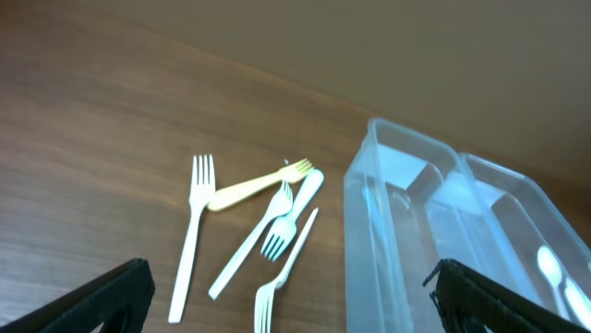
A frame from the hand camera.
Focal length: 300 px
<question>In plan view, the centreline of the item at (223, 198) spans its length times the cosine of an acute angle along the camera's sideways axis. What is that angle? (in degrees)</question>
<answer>44°</answer>
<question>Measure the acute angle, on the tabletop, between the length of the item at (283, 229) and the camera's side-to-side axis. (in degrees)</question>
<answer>66°</answer>
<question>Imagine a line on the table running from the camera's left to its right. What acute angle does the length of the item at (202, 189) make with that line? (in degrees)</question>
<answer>82°</answer>
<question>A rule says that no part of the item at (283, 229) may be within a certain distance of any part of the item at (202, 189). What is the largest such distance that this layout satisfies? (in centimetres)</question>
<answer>6.1 cm</answer>
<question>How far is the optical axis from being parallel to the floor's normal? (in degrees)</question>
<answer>51°</answer>
